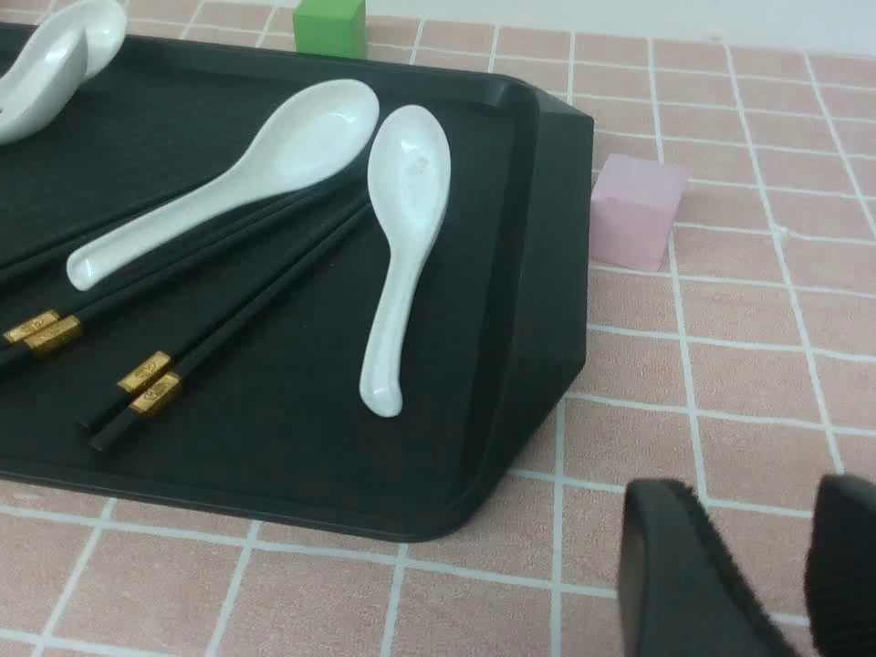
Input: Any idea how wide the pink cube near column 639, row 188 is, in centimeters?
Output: 3.6 cm
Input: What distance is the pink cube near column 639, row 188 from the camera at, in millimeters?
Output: 356 mm
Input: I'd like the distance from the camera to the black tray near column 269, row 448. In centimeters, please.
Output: 29.7 cm
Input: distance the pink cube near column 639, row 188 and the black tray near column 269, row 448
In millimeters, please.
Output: 190 mm
